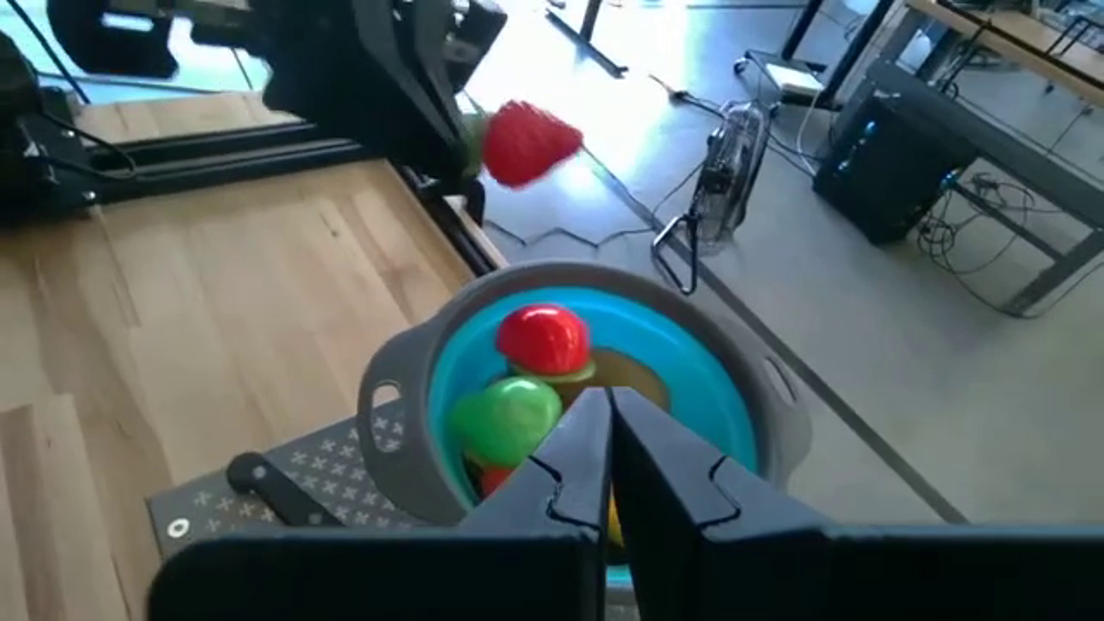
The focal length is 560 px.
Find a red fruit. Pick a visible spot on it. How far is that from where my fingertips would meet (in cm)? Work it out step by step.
Where the fingertips would meet: at (618, 404), depth ≈ 10.9 cm
Red fruit: at (530, 140), depth ≈ 19.1 cm
Ahead = object depth - fingertip depth = 19.1 - 10.9 = 8.2 cm
Right of the fingertips ≈ -2.2 cm
Down from the fingertips ≈ -7.6 cm
Total distance = √(ahead² + right² + down²) = √(8.2² + (-2.2)² + (-7.6)²) = 11.4 cm
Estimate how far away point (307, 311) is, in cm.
53.9
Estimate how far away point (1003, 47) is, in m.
2.253
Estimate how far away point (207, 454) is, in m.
0.428
